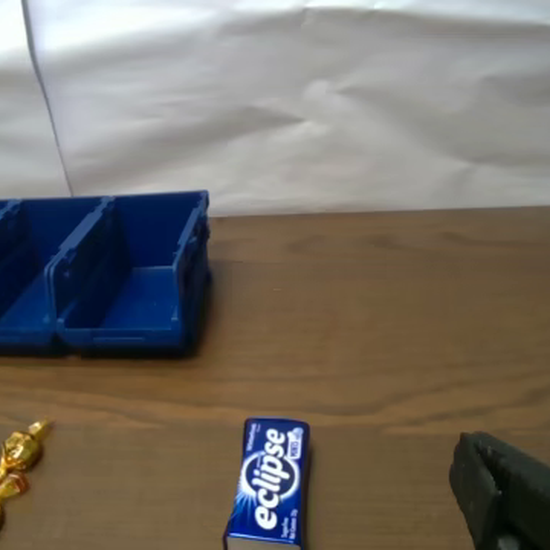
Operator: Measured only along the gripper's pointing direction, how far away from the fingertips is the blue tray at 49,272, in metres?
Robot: ~0.253 metres.
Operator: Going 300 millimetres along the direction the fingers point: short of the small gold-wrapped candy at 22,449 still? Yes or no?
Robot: No.
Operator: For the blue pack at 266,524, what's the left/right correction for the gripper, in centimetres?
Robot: 1.8 centimetres to the right.
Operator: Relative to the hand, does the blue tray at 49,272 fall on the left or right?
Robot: Left.
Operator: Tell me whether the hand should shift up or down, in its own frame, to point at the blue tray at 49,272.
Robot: Down.
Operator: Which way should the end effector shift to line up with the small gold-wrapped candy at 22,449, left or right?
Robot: Left.
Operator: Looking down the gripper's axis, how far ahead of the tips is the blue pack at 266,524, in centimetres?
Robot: ~8.3 centimetres.
